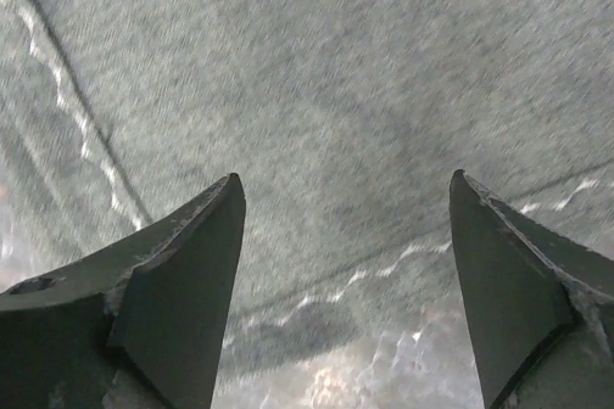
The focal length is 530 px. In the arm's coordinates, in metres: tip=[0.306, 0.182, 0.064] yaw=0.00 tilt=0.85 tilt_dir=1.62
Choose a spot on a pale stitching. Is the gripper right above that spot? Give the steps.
Pale stitching: pixel (62, 79)
Where the gripper would land: (354, 164)
Gap right in the picture ≈ -0.116 m
Gap up in the picture ≈ 0.033 m
Picture right, in the arm's axes = (cos(yaw), sin(yaw)) = (cos(0.00), sin(0.00)) = (1.000, 0.000)
Picture up, in the arm's axes = (-sin(yaw), cos(yaw)) = (0.000, 1.000)
Move = gap right × picture right + gap up × picture up = -0.116 × (1.000, 0.000) + 0.033 × (0.000, 1.000) = (-0.116, 0.033) m
New position = tip + move = (0.306, 0.182) + (-0.116, 0.033) = (0.190, 0.215) m
Distance to move = √((-0.116)² + 0.033²) = 0.121 m
Lined up (within 0.02 m)? 0.121 ≥ 0.02, so no
